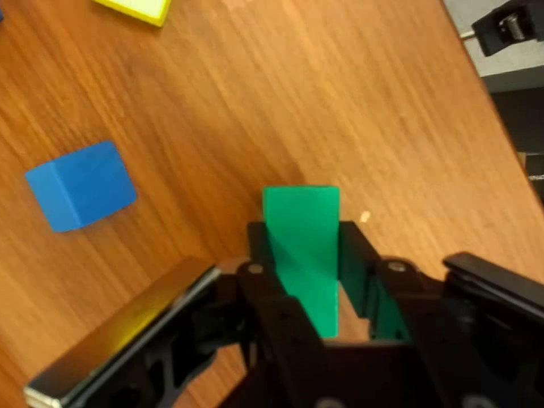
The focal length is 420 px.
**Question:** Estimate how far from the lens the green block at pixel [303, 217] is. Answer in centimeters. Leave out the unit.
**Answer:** 15.7

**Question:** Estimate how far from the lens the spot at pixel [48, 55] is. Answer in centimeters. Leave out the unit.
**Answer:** 16.1

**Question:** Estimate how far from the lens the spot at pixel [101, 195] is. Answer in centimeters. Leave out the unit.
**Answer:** 16.2

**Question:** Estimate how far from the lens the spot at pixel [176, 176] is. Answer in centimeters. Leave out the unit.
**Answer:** 17.7

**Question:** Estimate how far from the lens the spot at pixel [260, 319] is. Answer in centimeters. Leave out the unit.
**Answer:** 9.6

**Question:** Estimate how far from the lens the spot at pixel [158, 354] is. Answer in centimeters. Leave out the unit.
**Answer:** 9.3

